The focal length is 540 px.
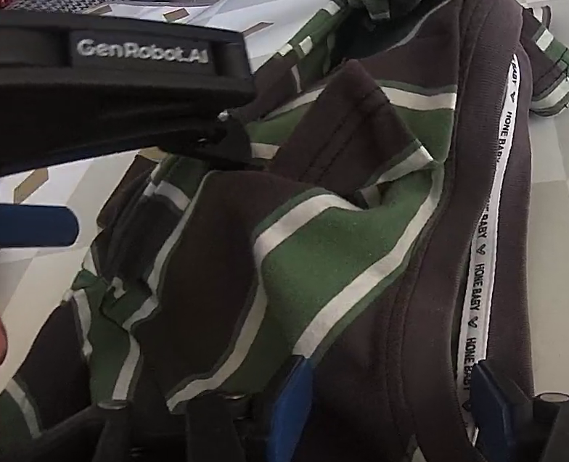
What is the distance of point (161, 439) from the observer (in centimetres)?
8.2

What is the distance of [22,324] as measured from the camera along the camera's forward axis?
31.4 centimetres

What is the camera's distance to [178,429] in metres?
0.086

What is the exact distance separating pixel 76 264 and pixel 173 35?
0.797ft

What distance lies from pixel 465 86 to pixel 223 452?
0.472 ft

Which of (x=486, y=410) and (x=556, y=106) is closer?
(x=486, y=410)

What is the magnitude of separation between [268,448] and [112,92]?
0.263ft

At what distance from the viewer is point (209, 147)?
17.5cm

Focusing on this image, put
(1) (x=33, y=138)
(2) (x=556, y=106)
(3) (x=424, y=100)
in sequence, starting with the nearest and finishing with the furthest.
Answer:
1. (1) (x=33, y=138)
2. (3) (x=424, y=100)
3. (2) (x=556, y=106)

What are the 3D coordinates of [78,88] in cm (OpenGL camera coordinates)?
(-4.5, 3.0, -10.6)

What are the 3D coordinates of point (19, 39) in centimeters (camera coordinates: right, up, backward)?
(-5.7, 3.9, -9.8)

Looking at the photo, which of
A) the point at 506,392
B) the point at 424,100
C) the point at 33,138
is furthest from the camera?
the point at 424,100

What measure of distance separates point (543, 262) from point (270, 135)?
0.115m

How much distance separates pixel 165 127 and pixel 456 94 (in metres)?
0.094

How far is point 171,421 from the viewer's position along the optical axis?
88 millimetres

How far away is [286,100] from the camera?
21.9cm

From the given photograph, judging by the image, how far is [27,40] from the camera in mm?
99

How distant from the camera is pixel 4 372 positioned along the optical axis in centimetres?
28.8

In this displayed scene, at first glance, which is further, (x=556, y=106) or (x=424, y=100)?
(x=556, y=106)

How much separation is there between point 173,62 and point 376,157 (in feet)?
0.253

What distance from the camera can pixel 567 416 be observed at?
77mm

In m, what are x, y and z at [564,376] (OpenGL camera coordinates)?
(0.089, -0.047, -0.153)

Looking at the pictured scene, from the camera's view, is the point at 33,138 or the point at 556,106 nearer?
the point at 33,138
